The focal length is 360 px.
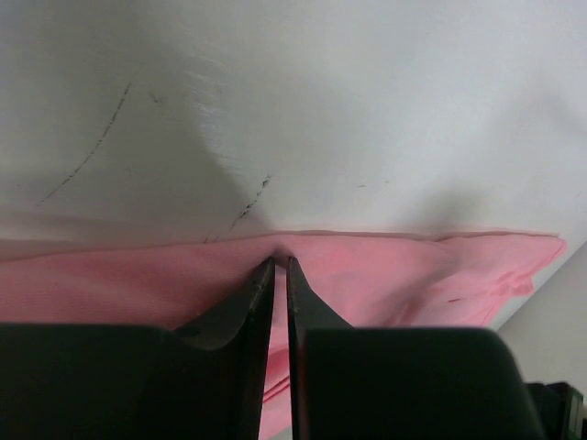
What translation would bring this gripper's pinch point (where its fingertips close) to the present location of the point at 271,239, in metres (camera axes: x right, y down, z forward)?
(-0.003, -0.010, -0.005)

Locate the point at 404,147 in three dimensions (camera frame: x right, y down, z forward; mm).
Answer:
(48, -33, 156)

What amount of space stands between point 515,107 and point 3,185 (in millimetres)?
220

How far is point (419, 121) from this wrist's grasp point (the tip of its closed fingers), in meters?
0.08

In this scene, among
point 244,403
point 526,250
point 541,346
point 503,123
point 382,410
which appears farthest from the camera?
point 541,346

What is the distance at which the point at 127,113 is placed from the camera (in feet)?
0.28

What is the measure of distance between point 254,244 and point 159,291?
0.04 meters

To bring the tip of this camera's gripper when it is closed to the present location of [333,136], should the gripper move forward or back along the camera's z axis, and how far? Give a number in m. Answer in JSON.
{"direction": "back", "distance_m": 0.021}

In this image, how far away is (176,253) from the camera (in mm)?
121

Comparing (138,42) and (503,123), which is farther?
(503,123)

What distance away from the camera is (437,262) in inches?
9.99

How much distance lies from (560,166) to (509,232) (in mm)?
71

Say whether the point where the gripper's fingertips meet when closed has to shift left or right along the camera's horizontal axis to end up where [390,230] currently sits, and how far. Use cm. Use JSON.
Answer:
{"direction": "right", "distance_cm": 5.9}

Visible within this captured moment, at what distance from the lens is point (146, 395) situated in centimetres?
3.4

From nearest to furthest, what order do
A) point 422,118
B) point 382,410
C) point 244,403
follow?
point 382,410 < point 244,403 < point 422,118

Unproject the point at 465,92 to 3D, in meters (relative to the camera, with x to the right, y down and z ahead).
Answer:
(0.075, -0.057, 0.156)

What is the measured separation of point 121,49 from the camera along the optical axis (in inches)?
3.02

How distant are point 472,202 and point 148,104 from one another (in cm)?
21.7

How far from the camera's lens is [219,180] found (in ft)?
0.37

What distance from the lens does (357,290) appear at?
0.21 m

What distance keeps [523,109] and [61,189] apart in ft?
0.72

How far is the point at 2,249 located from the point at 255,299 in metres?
0.07

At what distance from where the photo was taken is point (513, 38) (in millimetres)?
151

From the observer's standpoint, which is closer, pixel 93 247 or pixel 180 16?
pixel 180 16

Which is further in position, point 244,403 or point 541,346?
point 541,346

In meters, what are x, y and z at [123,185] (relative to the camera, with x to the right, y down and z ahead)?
(-0.046, -0.010, 0.096)

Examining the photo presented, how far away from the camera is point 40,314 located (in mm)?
106
